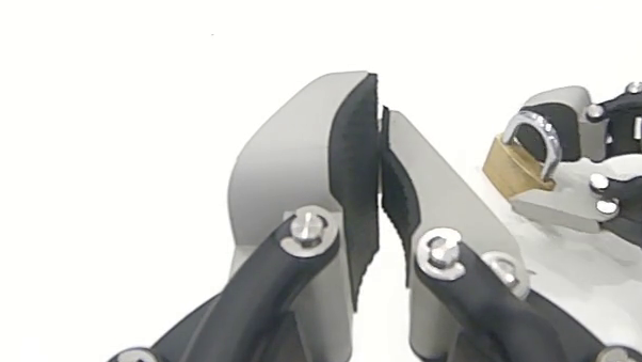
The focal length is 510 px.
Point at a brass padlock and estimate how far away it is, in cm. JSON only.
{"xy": [510, 163], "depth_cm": 29.9}
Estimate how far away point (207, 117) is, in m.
0.328
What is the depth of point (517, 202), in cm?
28.3
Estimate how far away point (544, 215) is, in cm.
27.6
